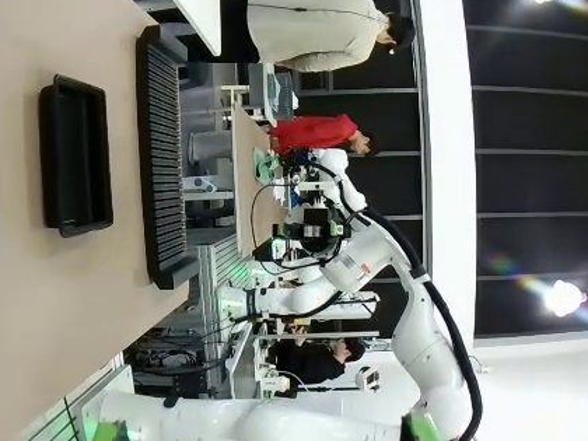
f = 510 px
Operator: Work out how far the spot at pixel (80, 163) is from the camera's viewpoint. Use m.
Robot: approximately 0.631 m
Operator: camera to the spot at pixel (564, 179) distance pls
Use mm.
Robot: approximately 5065 mm
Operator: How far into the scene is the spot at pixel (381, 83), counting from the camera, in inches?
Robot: approximately 204.5 in
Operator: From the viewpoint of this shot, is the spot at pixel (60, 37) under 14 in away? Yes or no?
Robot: no
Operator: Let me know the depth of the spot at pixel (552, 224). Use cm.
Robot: approximately 514.2 cm
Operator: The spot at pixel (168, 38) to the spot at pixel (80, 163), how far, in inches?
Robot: approximately 15.0 in
